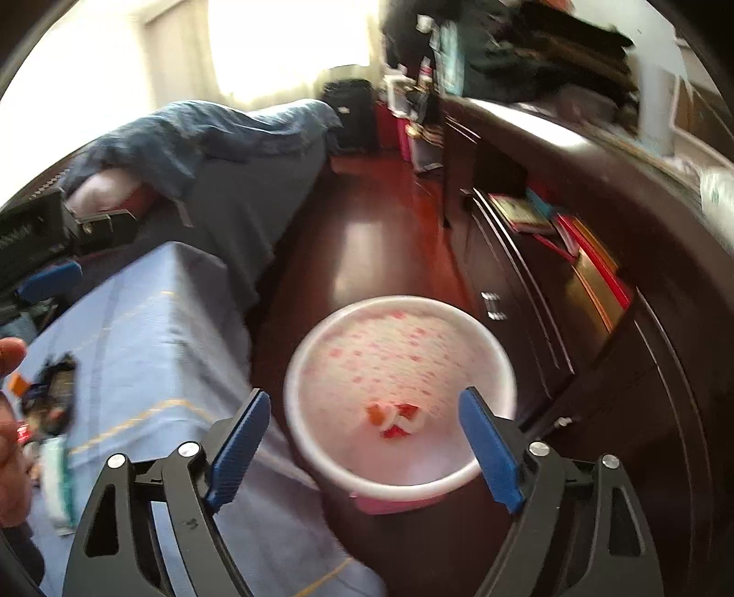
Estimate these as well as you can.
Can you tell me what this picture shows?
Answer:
A gripper with blue-padded fingers is held over a round, white-rimmed bin with a few scraps in it, in a bedroom with a draped bed on the left and dark wooden furniture on the right.
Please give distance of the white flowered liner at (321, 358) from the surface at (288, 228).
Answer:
121.9 centimeters
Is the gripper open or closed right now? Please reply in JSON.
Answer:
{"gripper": "open"}
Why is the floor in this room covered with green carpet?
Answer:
The floor isn't green carpet; it's a shiny reddish-brown surface.
